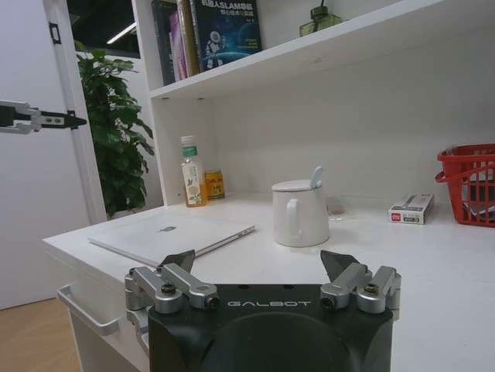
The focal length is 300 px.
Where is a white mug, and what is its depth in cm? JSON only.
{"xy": [299, 208], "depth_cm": 45.5}
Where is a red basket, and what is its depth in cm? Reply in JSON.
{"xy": [468, 170], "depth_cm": 44.5}
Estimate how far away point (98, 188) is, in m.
2.100
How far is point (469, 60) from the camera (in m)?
0.552
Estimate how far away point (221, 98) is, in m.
0.999
